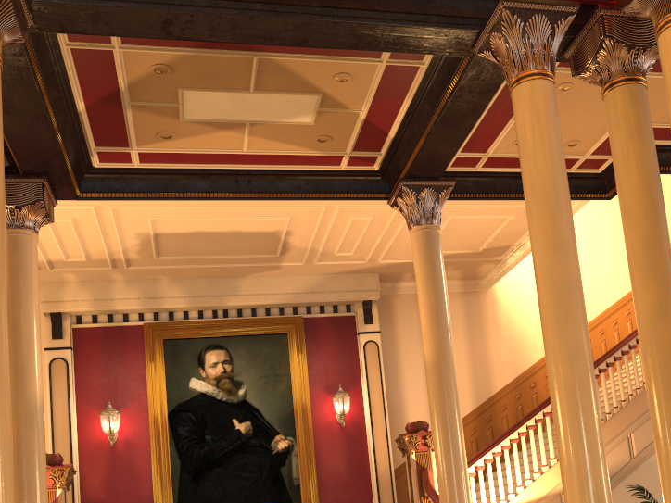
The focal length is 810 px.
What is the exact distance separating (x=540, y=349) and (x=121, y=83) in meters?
9.50

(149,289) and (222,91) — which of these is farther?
(149,289)

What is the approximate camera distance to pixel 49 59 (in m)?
7.33

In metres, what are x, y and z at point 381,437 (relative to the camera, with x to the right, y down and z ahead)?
(0.77, 3.10, 13.30)

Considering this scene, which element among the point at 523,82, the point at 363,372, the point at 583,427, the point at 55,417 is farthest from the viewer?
the point at 363,372

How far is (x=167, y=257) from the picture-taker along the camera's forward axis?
40.7 ft

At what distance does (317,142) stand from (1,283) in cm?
441

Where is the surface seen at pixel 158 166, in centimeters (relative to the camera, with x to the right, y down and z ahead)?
(-190, -87, 936)

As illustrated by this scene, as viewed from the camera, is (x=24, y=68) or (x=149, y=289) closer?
(x=24, y=68)

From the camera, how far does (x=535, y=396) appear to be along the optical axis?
564 inches

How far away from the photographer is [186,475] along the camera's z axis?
12710 millimetres

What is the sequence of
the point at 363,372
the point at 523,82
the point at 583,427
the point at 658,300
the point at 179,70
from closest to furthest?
the point at 583,427 < the point at 658,300 < the point at 523,82 < the point at 179,70 < the point at 363,372

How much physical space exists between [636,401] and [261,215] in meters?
5.71

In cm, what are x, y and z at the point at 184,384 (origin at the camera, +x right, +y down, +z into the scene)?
(-239, 215, 1321)

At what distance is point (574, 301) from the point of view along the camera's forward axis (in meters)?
5.84

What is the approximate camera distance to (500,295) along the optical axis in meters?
14.9

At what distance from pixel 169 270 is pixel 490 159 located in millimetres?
5601

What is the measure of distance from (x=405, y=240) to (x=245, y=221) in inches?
101

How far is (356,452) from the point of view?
43.5 feet

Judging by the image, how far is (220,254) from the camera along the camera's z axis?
12.5m

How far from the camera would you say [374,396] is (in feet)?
44.4

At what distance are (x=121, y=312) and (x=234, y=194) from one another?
4.70 metres

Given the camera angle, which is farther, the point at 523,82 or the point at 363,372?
the point at 363,372
